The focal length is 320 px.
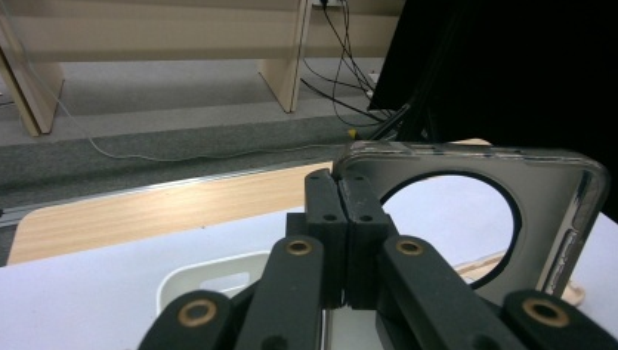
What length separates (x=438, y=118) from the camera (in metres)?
1.502

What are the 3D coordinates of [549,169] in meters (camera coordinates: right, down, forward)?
(0.091, -0.002, 0.121)

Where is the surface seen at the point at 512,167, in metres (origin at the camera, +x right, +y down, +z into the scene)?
(0.077, -0.003, 0.122)

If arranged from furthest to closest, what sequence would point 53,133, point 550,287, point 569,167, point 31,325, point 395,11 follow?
point 395,11 > point 53,133 > point 31,325 > point 550,287 > point 569,167

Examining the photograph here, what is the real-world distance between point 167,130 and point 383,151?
1.665 metres

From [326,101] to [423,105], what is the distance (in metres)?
0.723

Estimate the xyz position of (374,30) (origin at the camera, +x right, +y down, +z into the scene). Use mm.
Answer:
(346, -762, 1681)

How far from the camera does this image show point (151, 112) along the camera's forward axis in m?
1.691

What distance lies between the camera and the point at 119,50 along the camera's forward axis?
1.371 metres

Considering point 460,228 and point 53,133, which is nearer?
point 460,228

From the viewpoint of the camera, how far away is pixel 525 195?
5.09 inches

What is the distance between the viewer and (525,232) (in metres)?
0.140

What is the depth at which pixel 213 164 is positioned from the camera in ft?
4.788

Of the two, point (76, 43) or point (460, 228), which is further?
point (76, 43)

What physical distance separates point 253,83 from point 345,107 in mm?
620

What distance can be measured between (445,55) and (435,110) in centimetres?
25.8

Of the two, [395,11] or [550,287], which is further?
[395,11]

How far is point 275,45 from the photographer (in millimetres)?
1599

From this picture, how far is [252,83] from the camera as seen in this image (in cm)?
209.3

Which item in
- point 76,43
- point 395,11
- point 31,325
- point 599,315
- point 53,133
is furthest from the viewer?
point 395,11

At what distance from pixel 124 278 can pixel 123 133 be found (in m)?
1.430

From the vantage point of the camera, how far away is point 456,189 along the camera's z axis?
1.667ft

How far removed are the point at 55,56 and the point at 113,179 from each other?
56.0 cm
